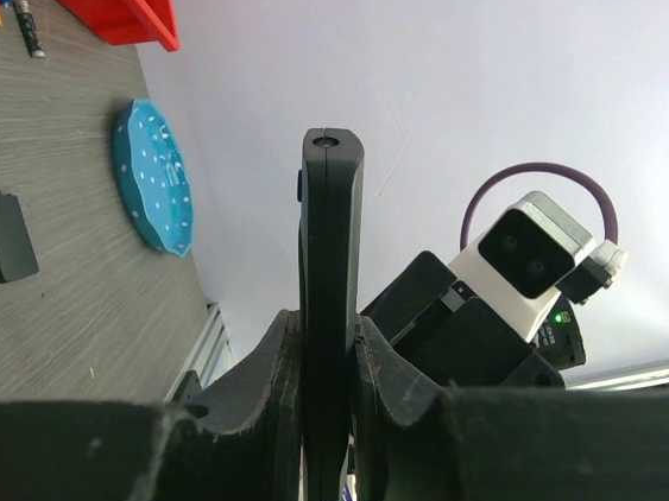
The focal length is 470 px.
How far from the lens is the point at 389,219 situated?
2.543 ft

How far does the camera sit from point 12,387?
0.949 ft

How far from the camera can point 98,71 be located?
0.508 meters

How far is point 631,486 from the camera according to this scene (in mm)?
30

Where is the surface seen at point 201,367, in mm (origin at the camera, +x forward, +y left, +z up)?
(651, 187, -165)

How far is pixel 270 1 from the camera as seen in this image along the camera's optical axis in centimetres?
67.6

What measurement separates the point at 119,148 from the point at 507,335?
44.0 cm

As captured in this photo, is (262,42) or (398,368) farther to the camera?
(262,42)

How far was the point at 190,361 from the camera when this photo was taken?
61.8 centimetres

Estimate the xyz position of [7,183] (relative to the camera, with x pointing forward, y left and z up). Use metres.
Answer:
(0.325, 0.228, 0.047)

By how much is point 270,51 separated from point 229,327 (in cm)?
44.8

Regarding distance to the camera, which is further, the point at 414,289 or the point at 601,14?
the point at 601,14

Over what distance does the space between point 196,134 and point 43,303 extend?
17.02 inches

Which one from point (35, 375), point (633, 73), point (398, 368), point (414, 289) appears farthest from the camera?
point (633, 73)

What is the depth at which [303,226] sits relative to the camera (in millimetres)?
98

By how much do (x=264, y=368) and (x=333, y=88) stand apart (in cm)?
67.7

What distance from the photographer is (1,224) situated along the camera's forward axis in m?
0.303

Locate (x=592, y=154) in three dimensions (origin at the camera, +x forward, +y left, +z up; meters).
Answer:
(0.765, -0.425, 0.158)

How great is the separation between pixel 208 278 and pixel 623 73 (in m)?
0.741

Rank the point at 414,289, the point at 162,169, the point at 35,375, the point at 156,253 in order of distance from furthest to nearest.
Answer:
the point at 162,169 → the point at 156,253 → the point at 35,375 → the point at 414,289

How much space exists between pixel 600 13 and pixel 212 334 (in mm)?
774

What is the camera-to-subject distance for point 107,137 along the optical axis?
50.0cm

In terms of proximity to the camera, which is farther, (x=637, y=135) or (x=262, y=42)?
(x=637, y=135)
